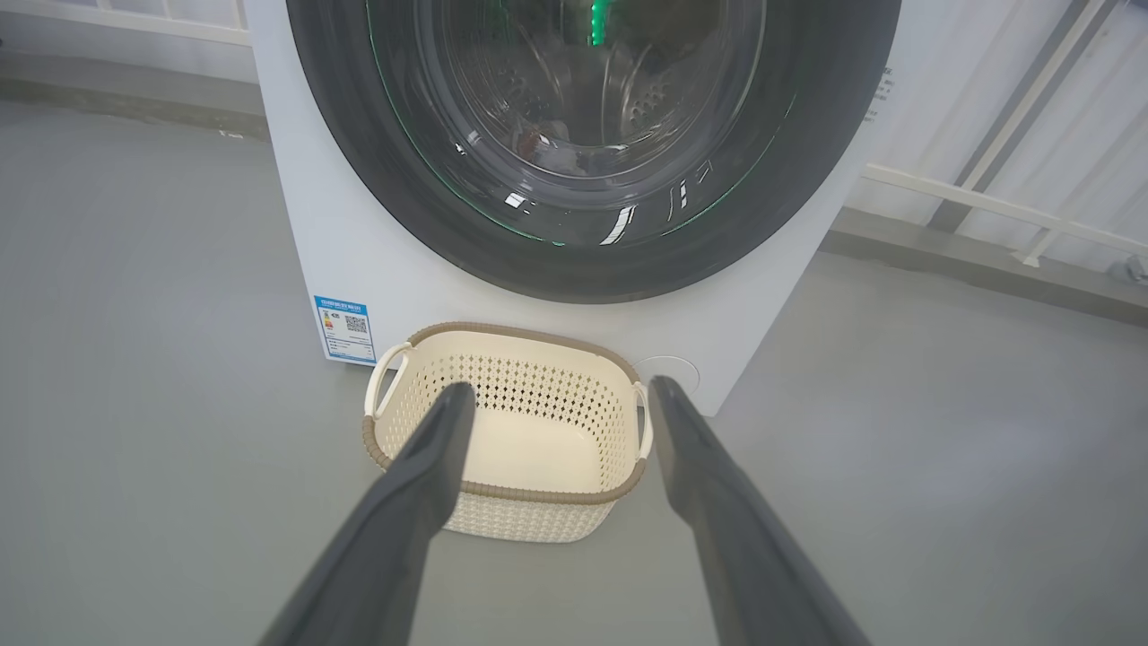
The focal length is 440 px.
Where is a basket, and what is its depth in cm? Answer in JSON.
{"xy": [556, 454], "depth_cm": 56.9}
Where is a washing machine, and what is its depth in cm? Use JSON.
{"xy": [568, 162], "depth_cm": 45.1}
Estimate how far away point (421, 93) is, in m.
0.391
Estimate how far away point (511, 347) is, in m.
0.553
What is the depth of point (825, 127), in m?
0.357
